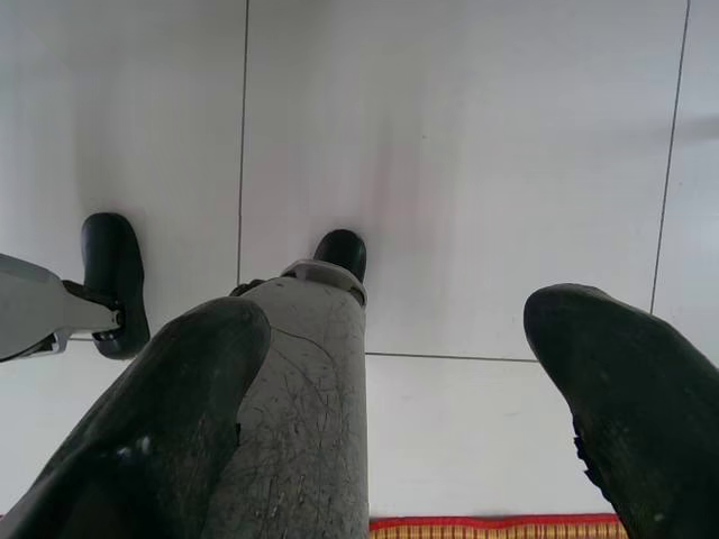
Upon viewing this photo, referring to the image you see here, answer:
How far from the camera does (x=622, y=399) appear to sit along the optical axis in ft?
0.222

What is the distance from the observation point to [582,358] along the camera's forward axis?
7.7 cm

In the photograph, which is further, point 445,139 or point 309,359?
point 445,139

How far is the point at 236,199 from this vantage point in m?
0.556

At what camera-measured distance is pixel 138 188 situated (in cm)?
55.2

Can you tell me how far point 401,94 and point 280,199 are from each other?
19.0 centimetres

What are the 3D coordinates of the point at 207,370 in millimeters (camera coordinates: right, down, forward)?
(-24, 16, 71)

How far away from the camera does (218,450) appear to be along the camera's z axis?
0.071m

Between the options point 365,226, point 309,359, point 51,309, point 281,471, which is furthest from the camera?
point 365,226

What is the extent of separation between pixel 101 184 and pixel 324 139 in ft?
0.897

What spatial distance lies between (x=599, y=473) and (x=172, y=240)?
0.567 metres

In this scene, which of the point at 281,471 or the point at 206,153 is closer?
the point at 281,471

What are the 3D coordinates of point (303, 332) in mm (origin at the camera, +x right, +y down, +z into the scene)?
(-19, 23, 154)

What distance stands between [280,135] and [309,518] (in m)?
0.508

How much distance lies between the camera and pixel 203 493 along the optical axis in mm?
66

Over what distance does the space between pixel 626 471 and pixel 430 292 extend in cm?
51.3

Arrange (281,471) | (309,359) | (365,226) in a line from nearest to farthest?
(281,471) → (309,359) → (365,226)

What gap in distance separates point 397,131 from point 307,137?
10.7 cm

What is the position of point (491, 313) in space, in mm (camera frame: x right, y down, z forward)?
(165, 63, 578)

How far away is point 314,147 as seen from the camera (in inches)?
21.53

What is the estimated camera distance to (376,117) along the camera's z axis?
0.542 m

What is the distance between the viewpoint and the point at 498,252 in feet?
1.856

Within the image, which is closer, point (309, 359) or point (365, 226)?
point (309, 359)
